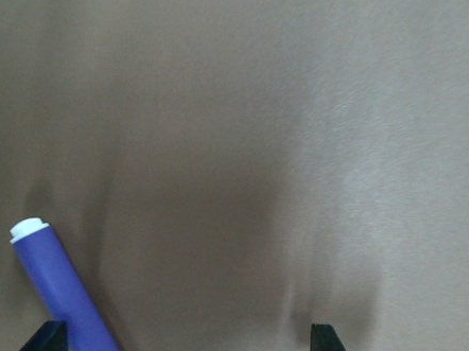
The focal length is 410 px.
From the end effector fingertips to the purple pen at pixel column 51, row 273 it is 6 centimeters.
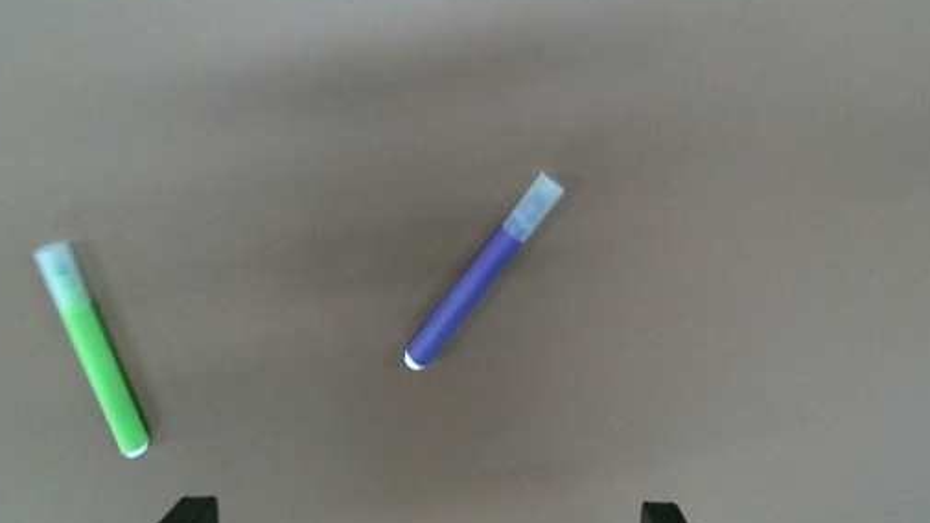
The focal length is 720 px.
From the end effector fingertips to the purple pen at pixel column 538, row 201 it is 23 centimeters.
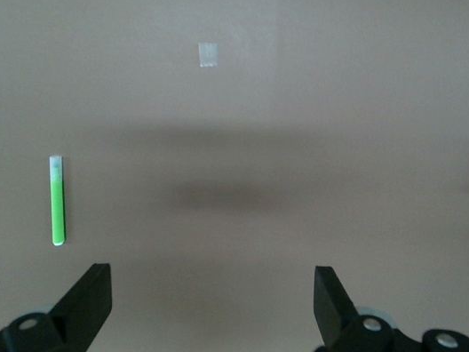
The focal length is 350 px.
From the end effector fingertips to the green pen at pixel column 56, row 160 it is 40 centimeters.
